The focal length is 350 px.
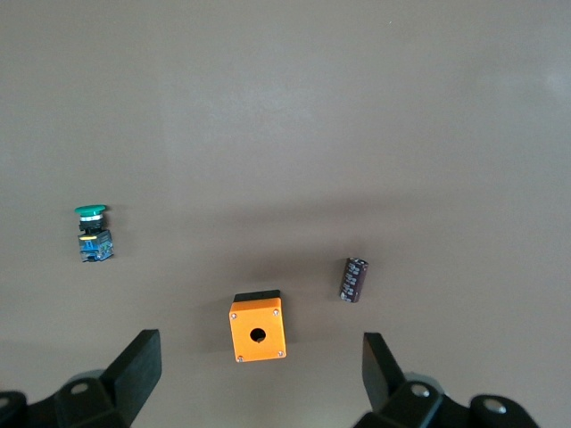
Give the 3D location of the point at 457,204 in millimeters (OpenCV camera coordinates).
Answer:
(255, -16, 516)

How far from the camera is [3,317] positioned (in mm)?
529

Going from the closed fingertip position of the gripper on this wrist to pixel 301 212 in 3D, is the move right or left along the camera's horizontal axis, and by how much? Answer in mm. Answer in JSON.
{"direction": "right", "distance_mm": 31}

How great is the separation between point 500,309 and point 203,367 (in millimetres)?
487

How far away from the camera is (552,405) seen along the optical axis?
582 millimetres

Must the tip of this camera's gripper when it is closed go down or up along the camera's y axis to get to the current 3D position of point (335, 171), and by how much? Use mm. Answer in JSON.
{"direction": "up", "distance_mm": 123}

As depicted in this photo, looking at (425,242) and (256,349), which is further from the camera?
(425,242)

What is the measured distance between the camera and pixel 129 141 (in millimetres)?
488

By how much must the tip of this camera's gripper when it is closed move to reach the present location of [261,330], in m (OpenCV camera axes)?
(-0.027, 0.107, 0.335)

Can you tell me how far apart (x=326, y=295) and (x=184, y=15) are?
1.468 ft

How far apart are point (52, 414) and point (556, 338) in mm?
701

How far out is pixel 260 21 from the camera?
1.520 feet

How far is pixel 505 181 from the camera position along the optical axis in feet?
1.679

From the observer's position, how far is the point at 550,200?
0.519m

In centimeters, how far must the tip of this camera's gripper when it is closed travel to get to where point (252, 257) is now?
36.2

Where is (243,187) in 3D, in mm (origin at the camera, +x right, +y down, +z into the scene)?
(-65, -40, 503)

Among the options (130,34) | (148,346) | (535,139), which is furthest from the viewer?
(535,139)

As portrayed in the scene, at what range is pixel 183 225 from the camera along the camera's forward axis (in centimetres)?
51.1

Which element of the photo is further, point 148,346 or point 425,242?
point 425,242

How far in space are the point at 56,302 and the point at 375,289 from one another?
1.618 ft

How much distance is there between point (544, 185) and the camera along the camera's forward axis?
0.514 meters

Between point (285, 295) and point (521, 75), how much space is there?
0.468 meters

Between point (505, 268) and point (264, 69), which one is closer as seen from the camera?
point (264, 69)

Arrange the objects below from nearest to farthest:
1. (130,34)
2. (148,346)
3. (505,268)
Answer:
(148,346) < (130,34) < (505,268)

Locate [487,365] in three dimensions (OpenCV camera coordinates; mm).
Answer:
(331, 248, 566)

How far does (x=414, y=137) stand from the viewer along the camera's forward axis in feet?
1.629

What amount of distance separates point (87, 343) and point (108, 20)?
479 mm
